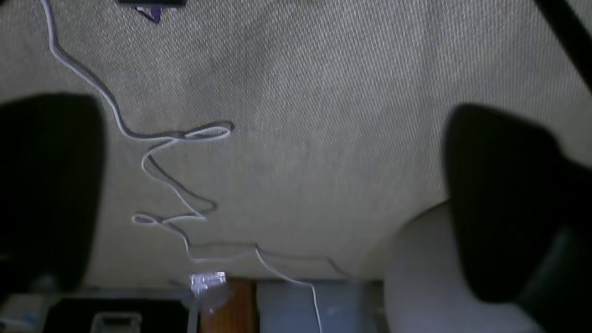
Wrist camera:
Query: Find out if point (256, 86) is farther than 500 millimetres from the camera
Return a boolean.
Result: True
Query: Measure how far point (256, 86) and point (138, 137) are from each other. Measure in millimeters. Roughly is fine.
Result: 275 millimetres
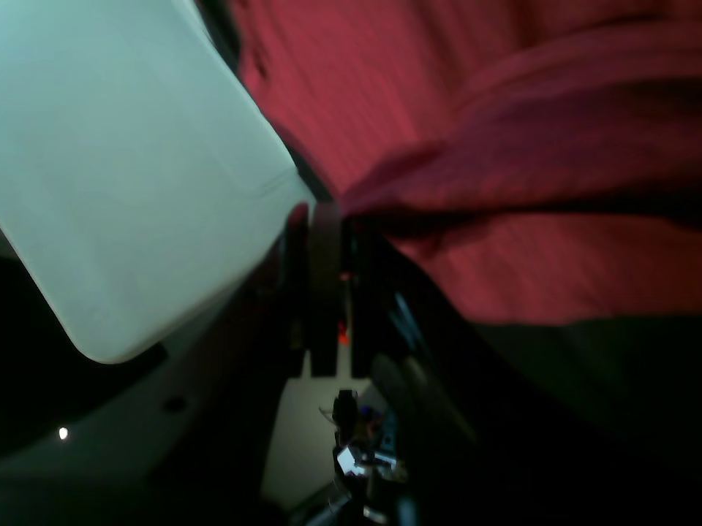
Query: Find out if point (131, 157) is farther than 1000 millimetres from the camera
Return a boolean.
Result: False
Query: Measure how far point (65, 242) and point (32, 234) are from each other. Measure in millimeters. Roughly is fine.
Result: 58 millimetres
